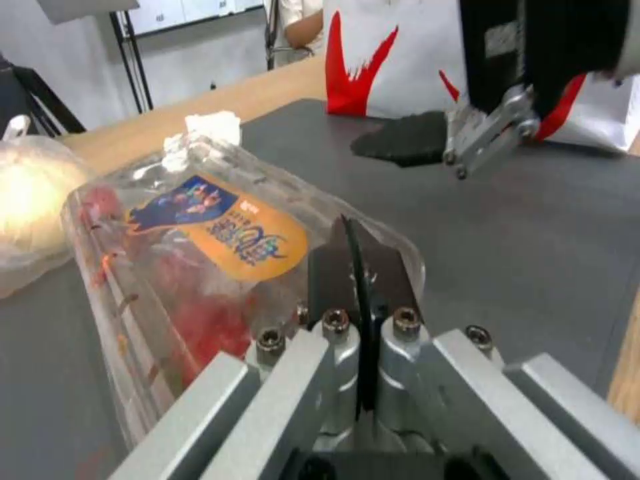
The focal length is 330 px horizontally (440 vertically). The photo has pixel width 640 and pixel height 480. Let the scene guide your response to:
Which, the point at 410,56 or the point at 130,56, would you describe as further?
the point at 130,56

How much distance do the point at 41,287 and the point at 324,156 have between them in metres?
0.221

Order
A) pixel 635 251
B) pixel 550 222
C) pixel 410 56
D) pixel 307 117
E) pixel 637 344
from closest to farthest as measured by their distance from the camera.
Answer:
1. pixel 637 344
2. pixel 635 251
3. pixel 550 222
4. pixel 410 56
5. pixel 307 117

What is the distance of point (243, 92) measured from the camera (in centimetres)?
56.7

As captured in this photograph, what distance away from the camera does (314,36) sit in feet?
5.794

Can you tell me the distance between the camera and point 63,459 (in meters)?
0.119

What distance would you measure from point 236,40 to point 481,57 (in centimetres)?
300.7

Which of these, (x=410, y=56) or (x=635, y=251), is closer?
(x=635, y=251)

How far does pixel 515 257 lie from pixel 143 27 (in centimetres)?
258.7

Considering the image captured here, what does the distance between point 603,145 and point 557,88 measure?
0.154 metres

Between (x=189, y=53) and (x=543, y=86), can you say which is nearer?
(x=543, y=86)

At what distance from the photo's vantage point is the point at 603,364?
0.117m

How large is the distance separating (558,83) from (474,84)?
3.0 cm

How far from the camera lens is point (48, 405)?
0.449 ft

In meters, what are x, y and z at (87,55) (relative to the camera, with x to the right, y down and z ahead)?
(-1.541, -0.923, 2.119)

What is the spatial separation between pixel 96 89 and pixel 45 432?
8.706 feet

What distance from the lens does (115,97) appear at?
228.3 cm

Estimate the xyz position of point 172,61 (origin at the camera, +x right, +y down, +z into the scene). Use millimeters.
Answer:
(-1138, -1039, 2476)

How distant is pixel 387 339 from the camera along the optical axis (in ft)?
0.310

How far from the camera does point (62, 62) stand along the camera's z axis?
2.048 metres

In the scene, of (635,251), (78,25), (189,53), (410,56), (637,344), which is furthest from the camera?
(189,53)

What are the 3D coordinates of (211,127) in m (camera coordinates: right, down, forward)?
(-0.108, -0.086, 0.323)

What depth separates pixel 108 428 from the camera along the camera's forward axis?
128mm
